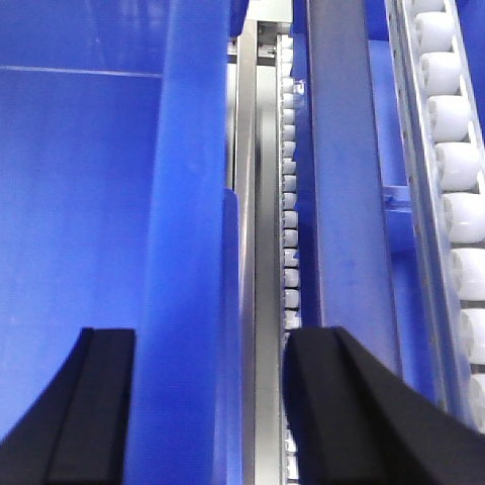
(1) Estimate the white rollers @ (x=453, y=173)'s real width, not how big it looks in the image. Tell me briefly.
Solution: Just about 2.5 cm.
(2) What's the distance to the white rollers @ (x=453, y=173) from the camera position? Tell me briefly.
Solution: The depth is 30.3 cm.
